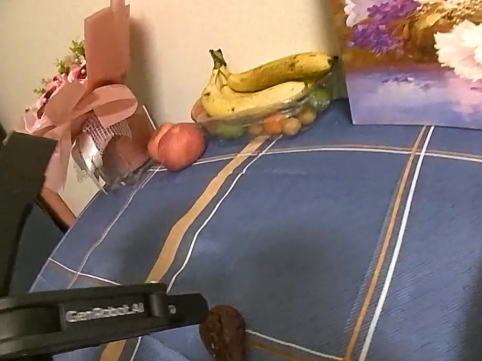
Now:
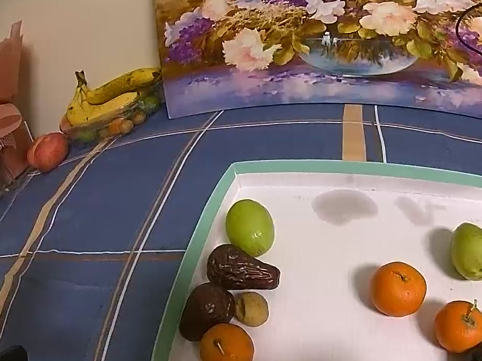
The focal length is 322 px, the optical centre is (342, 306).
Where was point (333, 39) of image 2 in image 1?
out of view
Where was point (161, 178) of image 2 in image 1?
[374, 226]
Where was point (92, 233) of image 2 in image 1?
[262, 299]
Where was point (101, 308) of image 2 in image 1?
out of view
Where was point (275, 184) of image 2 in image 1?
out of view
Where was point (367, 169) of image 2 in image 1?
out of view
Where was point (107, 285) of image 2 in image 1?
out of view
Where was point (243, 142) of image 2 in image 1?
out of view
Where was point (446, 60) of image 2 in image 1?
out of view
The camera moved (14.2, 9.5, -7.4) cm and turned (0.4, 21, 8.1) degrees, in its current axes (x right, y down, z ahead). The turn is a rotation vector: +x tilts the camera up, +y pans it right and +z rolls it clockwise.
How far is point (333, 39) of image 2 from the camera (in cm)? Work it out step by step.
Same point in image 1: out of view, so can't triangulate
Estimated depth ≈ 34.0 cm
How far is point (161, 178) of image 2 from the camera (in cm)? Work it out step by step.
Same point in image 1: (374, 226)
Lens distortion: too large to triangulate
Estimated depth ≈ 32.2 cm
